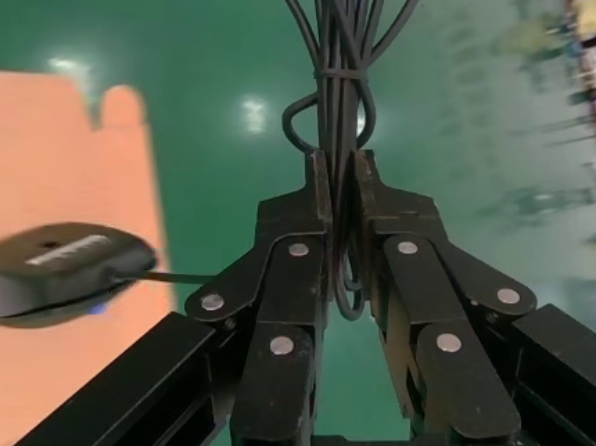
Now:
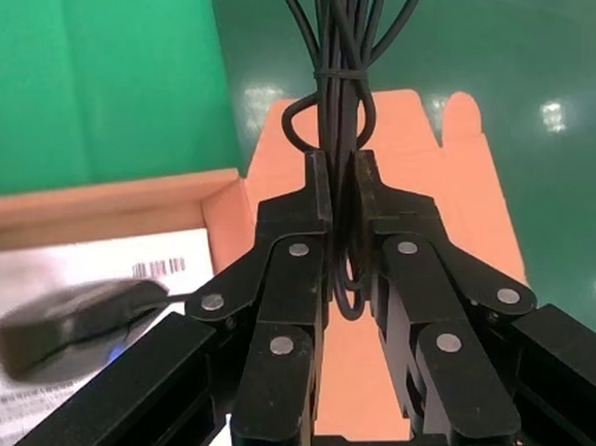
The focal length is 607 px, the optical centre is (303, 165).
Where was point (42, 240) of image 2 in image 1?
out of view
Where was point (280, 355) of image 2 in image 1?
on the gripper
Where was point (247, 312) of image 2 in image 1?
on the gripper
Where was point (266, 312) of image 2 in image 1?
on the gripper
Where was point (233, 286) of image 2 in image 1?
on the gripper
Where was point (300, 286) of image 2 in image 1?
on the gripper
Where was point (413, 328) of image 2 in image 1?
on the gripper
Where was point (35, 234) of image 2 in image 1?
out of view
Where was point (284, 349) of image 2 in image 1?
on the gripper
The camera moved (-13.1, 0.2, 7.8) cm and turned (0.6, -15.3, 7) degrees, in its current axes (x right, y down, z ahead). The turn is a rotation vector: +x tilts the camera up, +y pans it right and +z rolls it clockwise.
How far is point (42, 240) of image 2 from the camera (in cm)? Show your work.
Match in image 1: out of view, so can't triangulate
Depth ≈ 32.3 cm
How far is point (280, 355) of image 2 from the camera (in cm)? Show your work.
Match in image 1: it moves with the camera, so can't triangulate
Depth ≈ 8.7 cm
